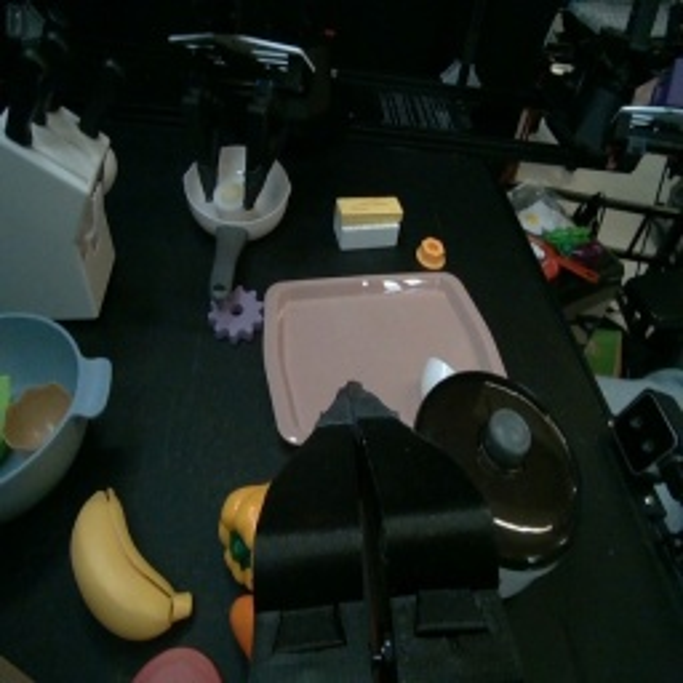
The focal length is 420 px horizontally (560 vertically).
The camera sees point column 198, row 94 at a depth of 36 cm.
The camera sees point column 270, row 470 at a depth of 37 cm.
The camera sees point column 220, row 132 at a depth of 38 cm.
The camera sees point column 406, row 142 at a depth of 71 cm.
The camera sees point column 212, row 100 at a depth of 37 cm.
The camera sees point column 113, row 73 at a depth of 33 cm.
